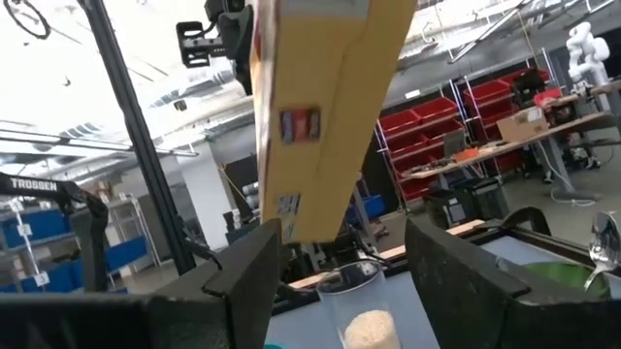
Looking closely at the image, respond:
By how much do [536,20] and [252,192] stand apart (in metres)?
4.998

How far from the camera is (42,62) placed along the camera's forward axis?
2.645m

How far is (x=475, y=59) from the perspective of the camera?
185.19 inches

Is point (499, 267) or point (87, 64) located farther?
point (87, 64)

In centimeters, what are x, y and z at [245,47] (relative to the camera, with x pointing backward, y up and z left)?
(-39.8, 16.4, 8.5)

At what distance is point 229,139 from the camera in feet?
15.774

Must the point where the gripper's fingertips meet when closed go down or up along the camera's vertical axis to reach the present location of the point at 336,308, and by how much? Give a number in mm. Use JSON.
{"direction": "down", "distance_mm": 133}

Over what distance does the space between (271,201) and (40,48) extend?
3.352 m

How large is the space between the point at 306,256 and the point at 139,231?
9.583 feet

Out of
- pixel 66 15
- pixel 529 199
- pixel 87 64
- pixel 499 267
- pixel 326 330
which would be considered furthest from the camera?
pixel 529 199

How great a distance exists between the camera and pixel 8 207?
3.153 metres

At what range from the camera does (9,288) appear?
2.996m

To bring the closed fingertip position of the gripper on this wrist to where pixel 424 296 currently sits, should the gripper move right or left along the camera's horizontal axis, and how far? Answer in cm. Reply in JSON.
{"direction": "right", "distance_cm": 2.2}

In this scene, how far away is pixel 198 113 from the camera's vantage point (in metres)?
4.457

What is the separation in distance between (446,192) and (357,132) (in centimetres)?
344.9

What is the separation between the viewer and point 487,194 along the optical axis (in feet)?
10.053

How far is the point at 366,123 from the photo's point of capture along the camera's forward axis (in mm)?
161

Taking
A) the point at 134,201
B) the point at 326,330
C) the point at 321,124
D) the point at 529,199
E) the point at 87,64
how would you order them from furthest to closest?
the point at 134,201 > the point at 529,199 > the point at 87,64 > the point at 326,330 > the point at 321,124

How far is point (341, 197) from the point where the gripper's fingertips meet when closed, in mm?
86

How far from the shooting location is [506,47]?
4.706 m

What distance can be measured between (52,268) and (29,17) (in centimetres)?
248.2

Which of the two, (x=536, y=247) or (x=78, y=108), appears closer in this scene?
(x=536, y=247)

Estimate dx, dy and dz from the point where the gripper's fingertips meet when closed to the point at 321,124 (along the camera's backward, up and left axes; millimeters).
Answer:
(-50, 45, 5)

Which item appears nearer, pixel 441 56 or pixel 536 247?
pixel 536 247

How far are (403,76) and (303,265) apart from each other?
131.60 inches

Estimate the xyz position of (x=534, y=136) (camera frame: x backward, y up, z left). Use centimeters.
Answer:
(-274.8, 35.8, -198.0)

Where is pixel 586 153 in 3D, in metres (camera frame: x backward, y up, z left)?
(-3.472, 0.257, -3.095)
